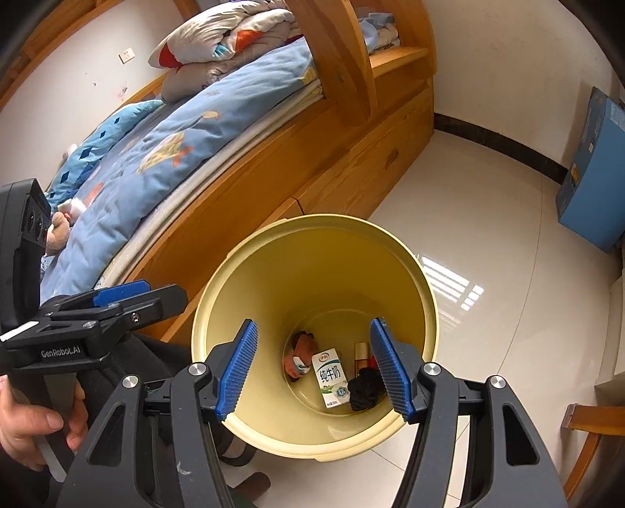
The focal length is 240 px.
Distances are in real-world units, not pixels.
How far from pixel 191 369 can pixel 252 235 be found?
0.259 m

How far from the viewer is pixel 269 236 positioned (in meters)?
0.324

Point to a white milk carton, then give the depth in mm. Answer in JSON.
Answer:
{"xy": [330, 377], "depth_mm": 409}

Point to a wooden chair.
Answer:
[588, 427]

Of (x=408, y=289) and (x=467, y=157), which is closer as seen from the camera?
(x=408, y=289)

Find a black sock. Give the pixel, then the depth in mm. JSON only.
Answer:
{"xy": [365, 387], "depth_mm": 366}

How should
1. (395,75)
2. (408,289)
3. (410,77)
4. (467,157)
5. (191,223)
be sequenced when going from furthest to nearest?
(467,157)
(410,77)
(395,75)
(191,223)
(408,289)

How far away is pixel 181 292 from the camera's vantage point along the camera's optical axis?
0.131 meters

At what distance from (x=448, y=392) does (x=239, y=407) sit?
254mm

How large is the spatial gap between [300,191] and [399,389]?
1.233 ft

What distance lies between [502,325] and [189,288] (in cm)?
61.1

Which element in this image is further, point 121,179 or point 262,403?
point 121,179

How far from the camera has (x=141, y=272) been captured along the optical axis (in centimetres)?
26.2

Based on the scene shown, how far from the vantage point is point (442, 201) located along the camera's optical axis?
0.596 m

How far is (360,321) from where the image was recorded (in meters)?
0.471

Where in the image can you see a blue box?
(594,176)

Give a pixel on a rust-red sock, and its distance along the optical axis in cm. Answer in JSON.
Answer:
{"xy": [303, 348], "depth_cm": 45.5}

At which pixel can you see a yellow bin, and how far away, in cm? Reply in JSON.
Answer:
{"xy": [274, 270], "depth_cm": 36.0}

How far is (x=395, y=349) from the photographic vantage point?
8.7 cm

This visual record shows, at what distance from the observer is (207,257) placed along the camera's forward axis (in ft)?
1.100

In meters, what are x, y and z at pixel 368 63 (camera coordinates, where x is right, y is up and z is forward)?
(0.091, 0.315, 0.274)

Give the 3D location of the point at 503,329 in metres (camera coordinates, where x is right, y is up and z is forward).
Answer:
(0.415, -0.144, 0.381)

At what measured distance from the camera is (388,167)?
58.6 cm
